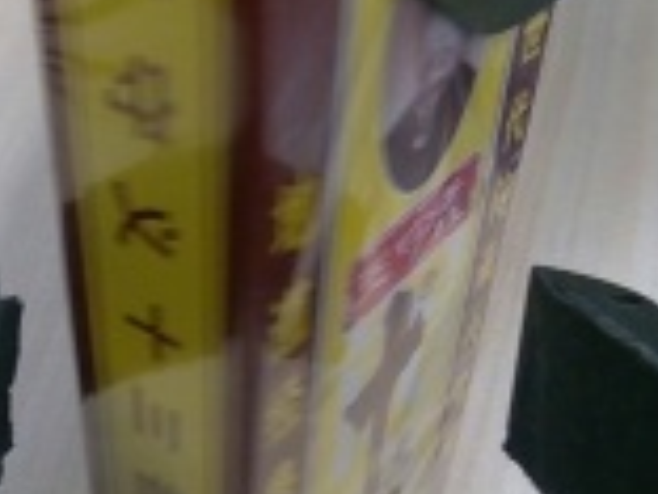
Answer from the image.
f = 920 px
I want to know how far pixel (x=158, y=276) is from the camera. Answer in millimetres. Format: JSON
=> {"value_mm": 85}
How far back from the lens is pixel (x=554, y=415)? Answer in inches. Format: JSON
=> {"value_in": 3.4}
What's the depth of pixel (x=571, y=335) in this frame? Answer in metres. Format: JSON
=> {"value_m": 0.085}
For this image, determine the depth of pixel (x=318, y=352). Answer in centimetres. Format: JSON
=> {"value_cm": 9.5}
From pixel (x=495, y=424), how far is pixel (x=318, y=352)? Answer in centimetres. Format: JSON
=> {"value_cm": 9.7}
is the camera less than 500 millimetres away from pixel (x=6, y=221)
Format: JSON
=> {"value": true}
